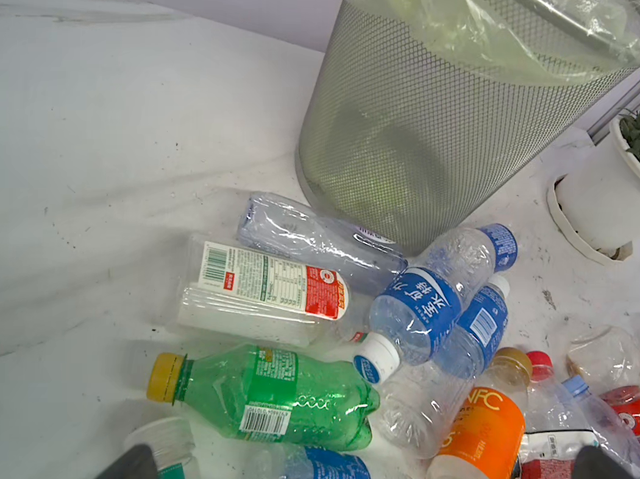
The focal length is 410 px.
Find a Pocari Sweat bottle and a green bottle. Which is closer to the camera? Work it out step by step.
Pocari Sweat bottle: at (417, 308), depth: about 31.6 cm
Green bottle: at (267, 395), depth: about 27.7 cm
Comparison: 27.7 < 31.6
Answer: green bottle
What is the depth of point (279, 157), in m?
0.48
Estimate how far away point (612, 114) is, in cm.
89.8
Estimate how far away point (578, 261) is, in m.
0.63
